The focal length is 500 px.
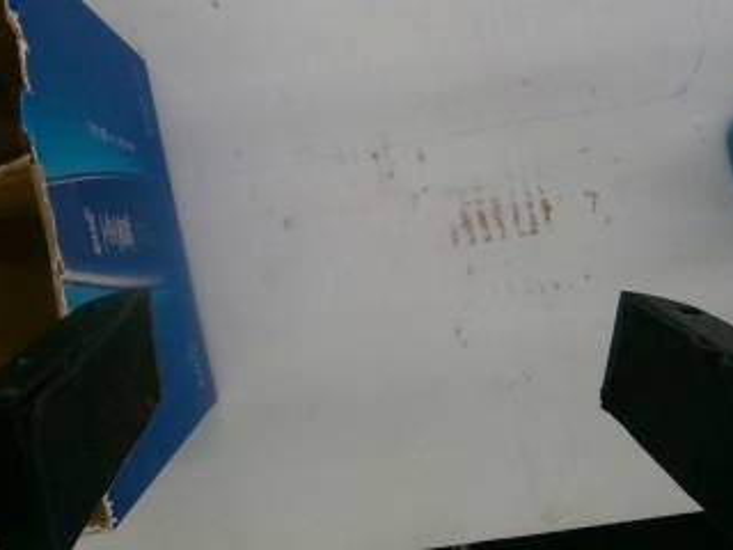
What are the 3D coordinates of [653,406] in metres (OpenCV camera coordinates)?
(0.048, 0.022, 0.087)

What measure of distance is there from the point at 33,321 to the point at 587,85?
39.9 cm

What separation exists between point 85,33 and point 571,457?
0.413 m

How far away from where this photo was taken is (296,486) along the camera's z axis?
36.8cm

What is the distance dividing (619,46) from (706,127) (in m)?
0.082

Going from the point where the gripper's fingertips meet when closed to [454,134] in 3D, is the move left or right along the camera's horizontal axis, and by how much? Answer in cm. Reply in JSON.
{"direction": "right", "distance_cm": 5.9}

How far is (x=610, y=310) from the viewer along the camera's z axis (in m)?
0.366

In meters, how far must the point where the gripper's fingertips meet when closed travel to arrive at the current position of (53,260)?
0.141

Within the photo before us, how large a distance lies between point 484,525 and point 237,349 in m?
0.227

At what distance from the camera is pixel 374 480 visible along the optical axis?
0.370 meters

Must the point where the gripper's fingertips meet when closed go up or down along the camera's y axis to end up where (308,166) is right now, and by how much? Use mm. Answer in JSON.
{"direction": "up", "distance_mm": 83}

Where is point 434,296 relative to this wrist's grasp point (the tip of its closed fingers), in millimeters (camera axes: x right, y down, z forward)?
(46, 8, 245)

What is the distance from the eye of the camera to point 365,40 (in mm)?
339

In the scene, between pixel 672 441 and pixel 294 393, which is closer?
pixel 672 441

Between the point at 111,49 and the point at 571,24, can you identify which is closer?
the point at 111,49

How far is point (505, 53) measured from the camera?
13.56 inches

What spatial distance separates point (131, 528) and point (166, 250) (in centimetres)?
22.2

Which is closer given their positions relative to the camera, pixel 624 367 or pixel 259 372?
pixel 624 367

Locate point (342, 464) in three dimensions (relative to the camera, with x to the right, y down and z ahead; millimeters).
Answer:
(-19, 140, 368)

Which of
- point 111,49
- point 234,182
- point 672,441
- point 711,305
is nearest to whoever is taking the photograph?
point 672,441

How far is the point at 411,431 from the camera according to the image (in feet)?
1.207

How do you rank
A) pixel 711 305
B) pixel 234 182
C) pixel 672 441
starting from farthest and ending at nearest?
pixel 711 305 > pixel 234 182 > pixel 672 441

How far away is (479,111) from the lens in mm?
347

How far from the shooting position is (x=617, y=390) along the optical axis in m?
0.098

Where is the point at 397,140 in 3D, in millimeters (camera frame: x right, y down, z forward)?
(21, -93, 347)

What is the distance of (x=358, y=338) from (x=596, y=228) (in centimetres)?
18.4

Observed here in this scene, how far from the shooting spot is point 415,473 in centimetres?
37.1
